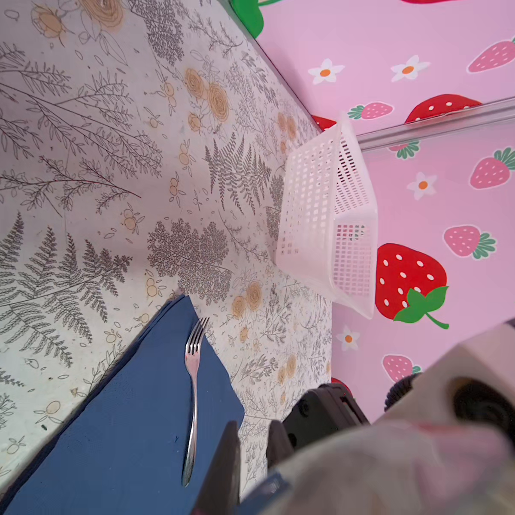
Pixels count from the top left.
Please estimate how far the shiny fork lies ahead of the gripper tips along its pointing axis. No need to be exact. About 7 inches along the axis.
